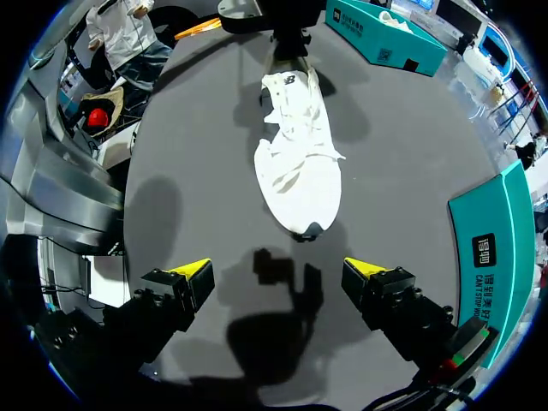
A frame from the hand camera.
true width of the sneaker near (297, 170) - 10 cm
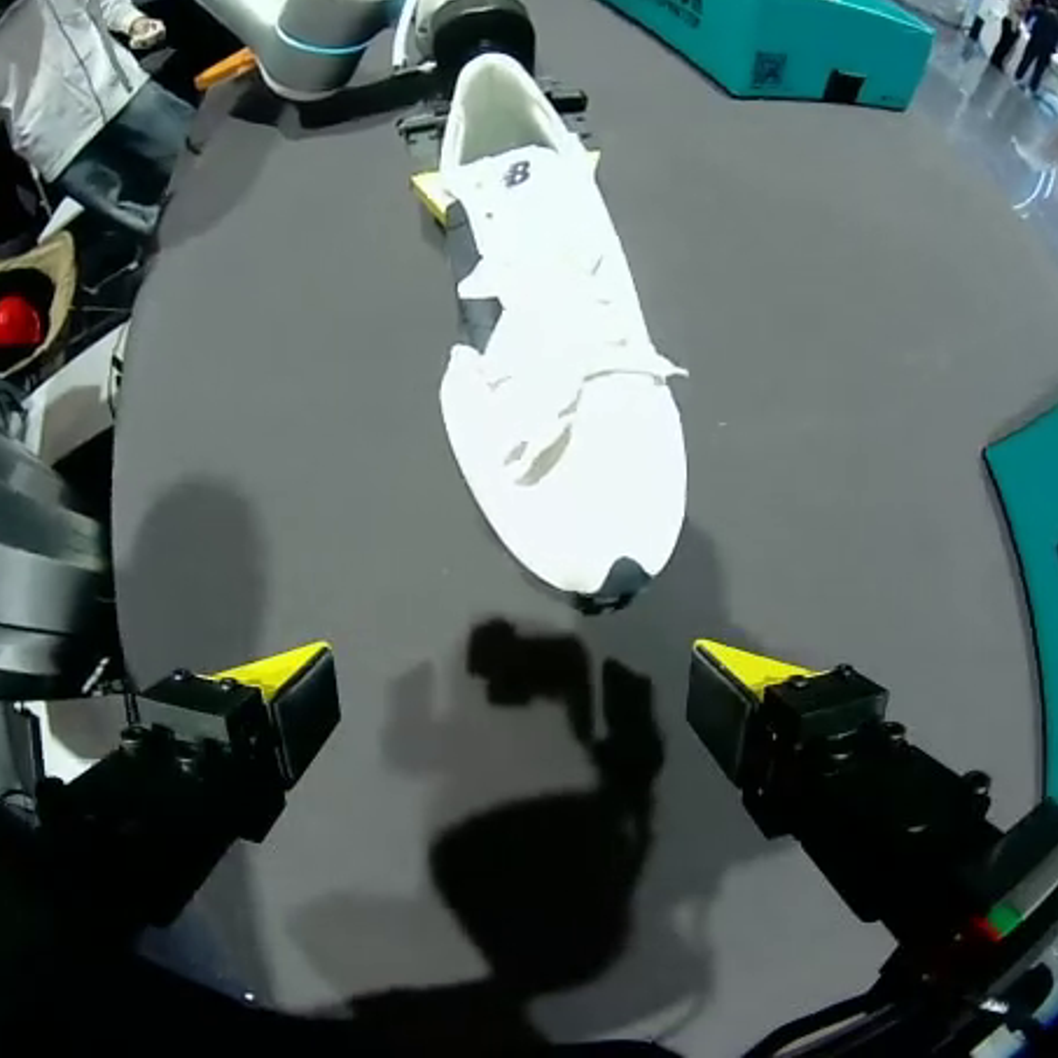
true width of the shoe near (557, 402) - 9 cm
